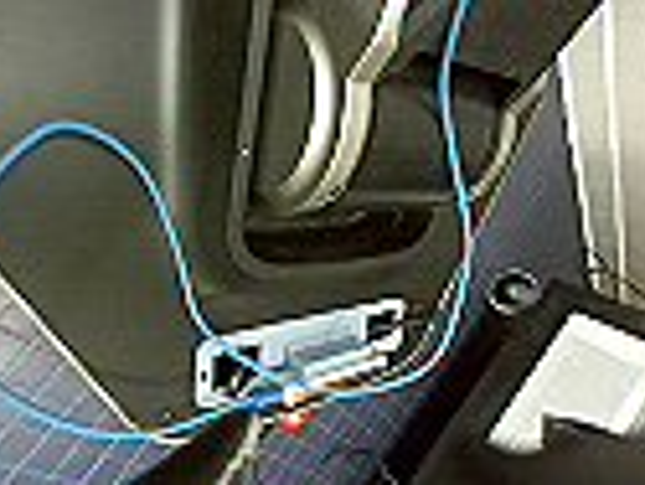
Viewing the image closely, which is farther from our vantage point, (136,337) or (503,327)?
(503,327)

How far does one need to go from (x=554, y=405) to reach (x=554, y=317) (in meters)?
0.216

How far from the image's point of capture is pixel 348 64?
22.7 centimetres

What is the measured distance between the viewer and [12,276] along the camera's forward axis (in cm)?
22.6

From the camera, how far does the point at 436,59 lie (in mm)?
273

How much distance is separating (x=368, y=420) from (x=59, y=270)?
102.1 centimetres

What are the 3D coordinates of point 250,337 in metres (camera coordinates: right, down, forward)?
(-0.053, 0.070, 0.336)

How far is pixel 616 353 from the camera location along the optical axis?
1048mm

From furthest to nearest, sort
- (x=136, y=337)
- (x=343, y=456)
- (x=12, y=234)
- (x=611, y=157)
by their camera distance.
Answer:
(x=611, y=157)
(x=343, y=456)
(x=136, y=337)
(x=12, y=234)

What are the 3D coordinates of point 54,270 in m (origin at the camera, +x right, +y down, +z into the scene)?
(-0.141, 0.015, 0.238)

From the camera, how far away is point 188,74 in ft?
0.857

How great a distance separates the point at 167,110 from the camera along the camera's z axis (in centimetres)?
26.2

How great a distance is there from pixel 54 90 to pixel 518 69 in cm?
25.4

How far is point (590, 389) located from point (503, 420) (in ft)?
0.658

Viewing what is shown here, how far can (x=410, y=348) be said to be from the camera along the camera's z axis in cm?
47.0

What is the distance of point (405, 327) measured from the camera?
457 millimetres
